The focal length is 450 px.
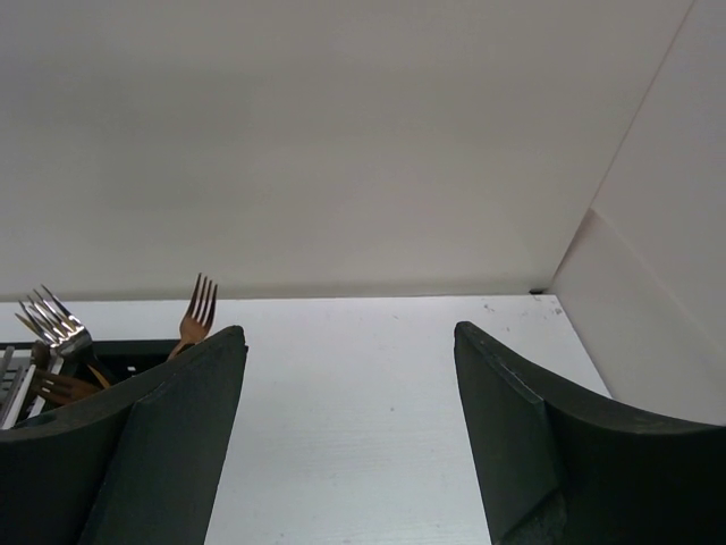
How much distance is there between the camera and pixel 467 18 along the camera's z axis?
39.8 cm

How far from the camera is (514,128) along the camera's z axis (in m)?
0.48

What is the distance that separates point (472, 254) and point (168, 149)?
15.32 inches

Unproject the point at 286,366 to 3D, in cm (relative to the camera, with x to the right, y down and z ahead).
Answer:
(-9.1, 10.5, 52.1)

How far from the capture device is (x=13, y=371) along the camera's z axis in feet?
1.17

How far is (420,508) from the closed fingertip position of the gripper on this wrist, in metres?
0.34

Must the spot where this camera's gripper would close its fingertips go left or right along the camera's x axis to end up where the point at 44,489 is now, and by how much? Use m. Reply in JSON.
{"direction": "left", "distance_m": 0.036}

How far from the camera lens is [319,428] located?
0.47m

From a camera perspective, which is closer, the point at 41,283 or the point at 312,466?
the point at 312,466

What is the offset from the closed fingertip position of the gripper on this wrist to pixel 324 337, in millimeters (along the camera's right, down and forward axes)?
(-45, 58, 407)

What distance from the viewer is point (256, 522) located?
39.7 cm

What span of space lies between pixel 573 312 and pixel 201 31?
1.804 feet

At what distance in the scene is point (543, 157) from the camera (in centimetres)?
50.9

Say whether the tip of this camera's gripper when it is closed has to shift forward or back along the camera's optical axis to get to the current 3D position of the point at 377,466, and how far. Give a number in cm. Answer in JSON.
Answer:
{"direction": "forward", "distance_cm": 29.4}

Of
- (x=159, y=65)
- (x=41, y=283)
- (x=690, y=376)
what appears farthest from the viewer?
(x=41, y=283)

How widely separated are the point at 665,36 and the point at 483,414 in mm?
488

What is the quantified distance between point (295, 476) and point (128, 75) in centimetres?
40.0

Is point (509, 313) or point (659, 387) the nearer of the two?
point (659, 387)

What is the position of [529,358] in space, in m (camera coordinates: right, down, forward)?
(0.204, 0.103, 0.557)

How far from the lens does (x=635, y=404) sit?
0.50m

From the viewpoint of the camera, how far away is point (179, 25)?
0.38 meters

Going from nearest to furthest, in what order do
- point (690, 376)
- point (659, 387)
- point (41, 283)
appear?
point (690, 376), point (659, 387), point (41, 283)

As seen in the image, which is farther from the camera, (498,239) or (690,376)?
(498,239)

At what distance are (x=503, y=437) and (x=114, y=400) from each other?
80mm

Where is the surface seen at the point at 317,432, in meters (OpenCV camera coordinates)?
(-0.050, 0.162, 0.465)

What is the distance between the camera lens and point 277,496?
415 millimetres

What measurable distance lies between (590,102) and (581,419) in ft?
1.61
